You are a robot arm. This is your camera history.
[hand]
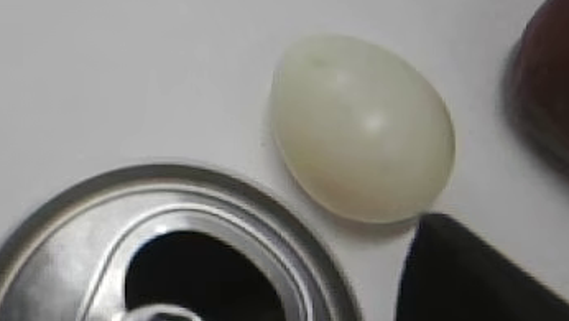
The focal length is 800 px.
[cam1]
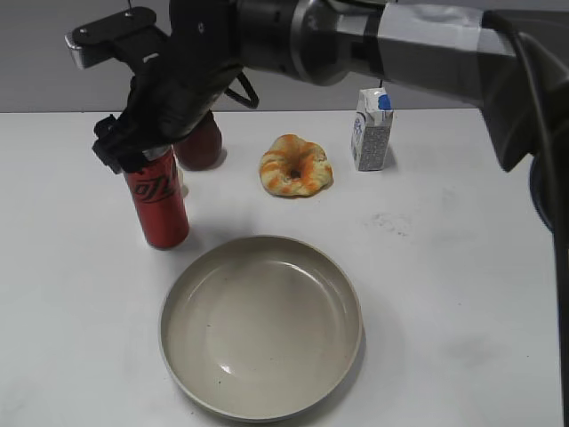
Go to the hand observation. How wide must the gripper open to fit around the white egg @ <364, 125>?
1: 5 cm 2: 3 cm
1
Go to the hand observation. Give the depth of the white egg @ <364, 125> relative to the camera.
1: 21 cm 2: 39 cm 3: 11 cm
1
